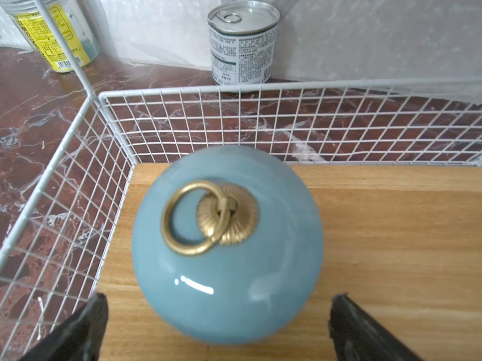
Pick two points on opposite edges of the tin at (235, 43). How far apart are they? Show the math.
True size ~ 6.9 cm
Opposite edges: (210, 46), (275, 40)
Apparent size = sqrt((275 - 210)**2 + (46 - 40)**2) = 65 px
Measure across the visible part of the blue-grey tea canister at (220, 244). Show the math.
True size ~ 7.0 cm
Opposite edges: (132, 244), (322, 244)
Apparent size = 322 - 132 = 190 px
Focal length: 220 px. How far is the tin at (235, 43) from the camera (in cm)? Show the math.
Distance = focal length * true size / apparent size = 220 * 6.9 / 65 = 23.4 cm
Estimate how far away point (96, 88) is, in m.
0.295
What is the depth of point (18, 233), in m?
0.102
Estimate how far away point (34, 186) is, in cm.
22.1
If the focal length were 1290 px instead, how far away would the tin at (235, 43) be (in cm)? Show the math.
Distance = focal length * true size / apparent size = 1290 * 6.9 / 65 = 136.9 cm
